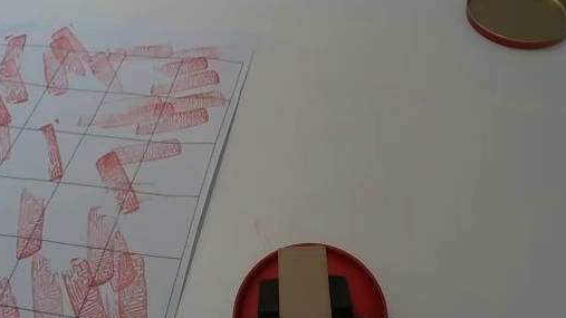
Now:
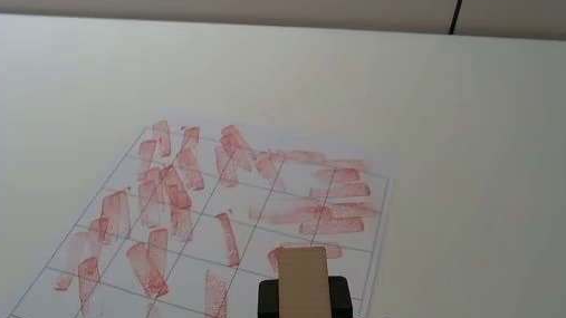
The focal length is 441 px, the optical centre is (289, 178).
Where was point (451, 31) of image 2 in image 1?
out of view
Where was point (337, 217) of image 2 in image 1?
[180, 111]
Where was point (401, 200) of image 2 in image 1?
[256, 85]
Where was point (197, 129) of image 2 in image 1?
[23, 37]
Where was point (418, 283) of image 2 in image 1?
[268, 172]
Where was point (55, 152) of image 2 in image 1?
out of view
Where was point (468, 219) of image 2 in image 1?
[331, 96]
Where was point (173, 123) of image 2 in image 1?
out of view
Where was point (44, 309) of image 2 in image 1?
out of view
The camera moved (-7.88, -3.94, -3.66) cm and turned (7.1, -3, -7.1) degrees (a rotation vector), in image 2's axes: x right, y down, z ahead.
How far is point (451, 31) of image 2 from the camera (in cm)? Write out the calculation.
Same point in image 1: out of view, so can't triangulate
Depth ≈ 42.7 cm
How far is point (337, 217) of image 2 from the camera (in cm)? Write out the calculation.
Same point in image 1: (180, 111)
Lens distortion: small
Corrected for the turn = (180, 111) rotated by (-7.1, 3, 7.1) degrees = (211, 155)
Disparity in x = 211 − 337 = -126 px
Pixels from centre = 211 − 289 = -78 px
Depth = (focal length × move right − pixels from centre × move ahead) ÷ disparity = (441 × (-7.88) − (-78) × (-3.66)) ÷ (-126) = (-3475.08 − 285.48) ÷ (-126) = -3760.56 ÷ (-126) = 29.8 cm
